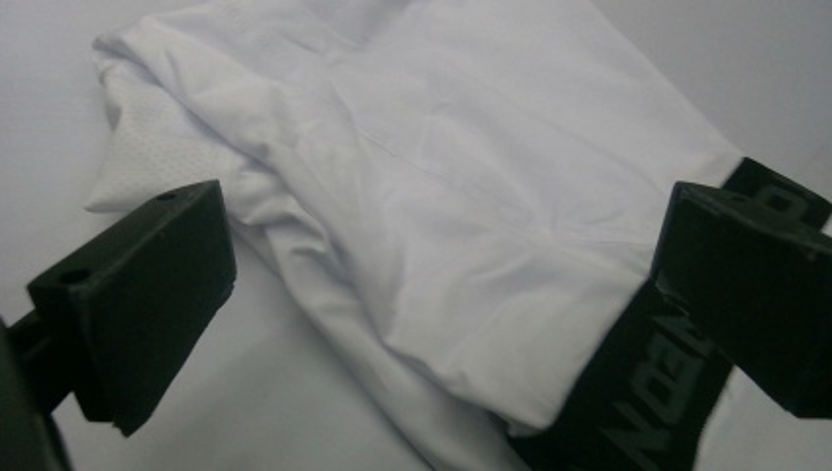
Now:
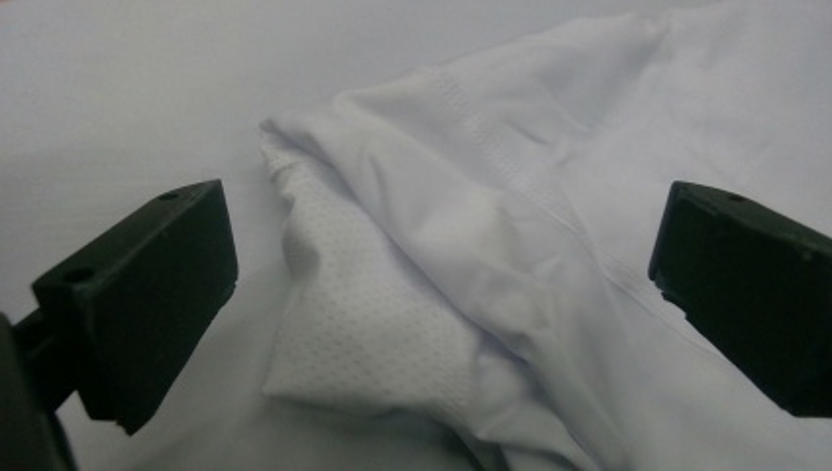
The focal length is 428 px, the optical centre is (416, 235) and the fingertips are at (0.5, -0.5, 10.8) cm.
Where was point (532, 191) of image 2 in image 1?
[303, 80]
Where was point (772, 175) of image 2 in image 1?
[499, 70]
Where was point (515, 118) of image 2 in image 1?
[289, 33]
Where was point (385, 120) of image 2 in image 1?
[182, 32]
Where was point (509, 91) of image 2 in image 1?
[284, 15]
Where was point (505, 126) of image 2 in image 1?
[281, 38]
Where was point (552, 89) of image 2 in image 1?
[322, 15]
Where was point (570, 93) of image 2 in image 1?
[338, 17]
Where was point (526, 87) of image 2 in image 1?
[299, 12]
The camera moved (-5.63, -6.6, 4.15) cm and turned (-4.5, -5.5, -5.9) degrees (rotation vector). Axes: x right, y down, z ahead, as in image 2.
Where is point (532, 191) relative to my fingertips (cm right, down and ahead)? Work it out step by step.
In image 1: (303, 80)
Lens distortion: small
With the camera's turn undone = (303, 80) rotated by (4.5, 5.5, 5.9) degrees = (361, 35)
Shift in x = 361 - 532 = -171 px
Pixels from centre = 361 - 416 = -55 px
Depth = (focal length × move right - pixels from centre × move ahead) / shift = (428 × (-5.63) - (-55) × 4.15) / (-171) = (-2409.64 - (-228.25)) / (-171) = -2181.39 / (-171) = 12.8 cm
Right of the camera = (x - centre x) × depth / focal length = (532 - 416) × 12.8 / 428 = 3.5 cm
Down from the camera = (y - centre y) × depth / focal length = (191 - 235) × 12.8 / 428 = -1.3 cm
Offset = (right, down, depth) - fingertips = (3.5, -1.3, 12.8) - (0.5, -0.5, 10.8) = (3.0, -0.8, 2.0) cm
Would the fingertips close on that exact spot? no
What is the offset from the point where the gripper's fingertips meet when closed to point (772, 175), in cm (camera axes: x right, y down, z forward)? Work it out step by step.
In image 1: (499, 70)
Lens distortion: small
With the camera's turn undone = (499, 70) rotated by (4.5, 5.5, 5.9) degrees = (566, 37)
Shift in x = 566 - 772 = -206 px
Pixels from centre = 566 - 416 = 150 px
Depth = (focal length × move right - pixels from centre × move ahead) / shift = (428 × (-5.63) - 150 × 4.15) / (-206) = (-2409.64 - 622.5) / (-206) = -3032.14 / (-206) = 14.7 cm
Right of the camera ≈ 12.4 cm
Down from the camera ≈ -2.1 cm
Offset = (right, down, depth) - fingertips = (12.4, -2.1, 14.7) - (0.5, -0.5, 10.8) = (11.9, -1.6, 3.9) cm
Would the fingertips close on that exact spot? no
